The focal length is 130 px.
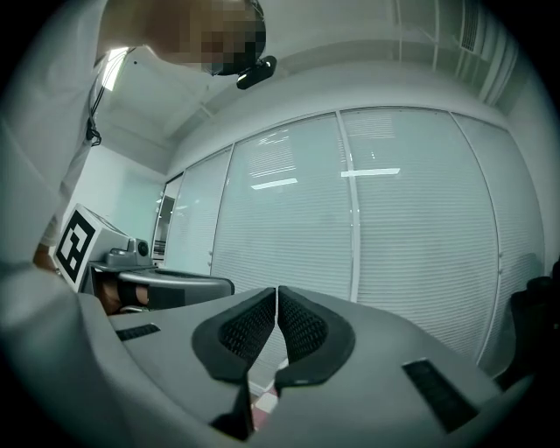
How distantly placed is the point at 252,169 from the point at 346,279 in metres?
1.043

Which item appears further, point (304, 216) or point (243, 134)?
point (243, 134)

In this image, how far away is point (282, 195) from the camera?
34.76 inches

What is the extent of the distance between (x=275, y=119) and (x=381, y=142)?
956mm

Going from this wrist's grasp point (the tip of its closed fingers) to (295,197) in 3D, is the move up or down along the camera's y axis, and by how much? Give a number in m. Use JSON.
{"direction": "up", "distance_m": 0.200}

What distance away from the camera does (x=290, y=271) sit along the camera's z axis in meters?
0.737

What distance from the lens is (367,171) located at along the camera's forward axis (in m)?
0.673

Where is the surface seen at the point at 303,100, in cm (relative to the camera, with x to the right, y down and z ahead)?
(25.6, -118.1, 102.5)

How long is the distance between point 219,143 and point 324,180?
1.397m

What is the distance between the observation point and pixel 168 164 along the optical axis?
2.158 metres

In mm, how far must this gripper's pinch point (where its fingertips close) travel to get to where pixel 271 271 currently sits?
730

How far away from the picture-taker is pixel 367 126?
0.717m

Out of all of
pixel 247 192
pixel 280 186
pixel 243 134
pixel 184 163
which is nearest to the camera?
pixel 280 186

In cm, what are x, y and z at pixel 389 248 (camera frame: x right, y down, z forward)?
(56.8, 14.6, 54.2)

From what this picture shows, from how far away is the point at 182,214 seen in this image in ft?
4.710

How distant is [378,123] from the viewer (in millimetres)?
684

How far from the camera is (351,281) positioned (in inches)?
23.00

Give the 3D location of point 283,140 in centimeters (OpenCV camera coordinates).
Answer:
(5.6, -66.3, 100.2)

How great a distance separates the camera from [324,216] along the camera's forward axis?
72.8cm

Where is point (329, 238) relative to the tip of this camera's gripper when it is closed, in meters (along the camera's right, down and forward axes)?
(0.291, 0.047, 0.582)

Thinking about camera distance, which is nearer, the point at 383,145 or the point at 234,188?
the point at 383,145

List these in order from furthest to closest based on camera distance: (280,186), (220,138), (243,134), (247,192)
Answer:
(220,138) > (243,134) > (247,192) > (280,186)

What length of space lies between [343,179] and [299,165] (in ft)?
1.038

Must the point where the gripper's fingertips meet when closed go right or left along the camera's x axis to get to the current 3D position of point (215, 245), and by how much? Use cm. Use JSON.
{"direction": "left", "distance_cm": 51.2}

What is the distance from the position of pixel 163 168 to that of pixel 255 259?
9.147 feet

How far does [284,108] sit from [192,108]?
166.5 centimetres

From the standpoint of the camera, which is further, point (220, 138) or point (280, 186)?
point (220, 138)
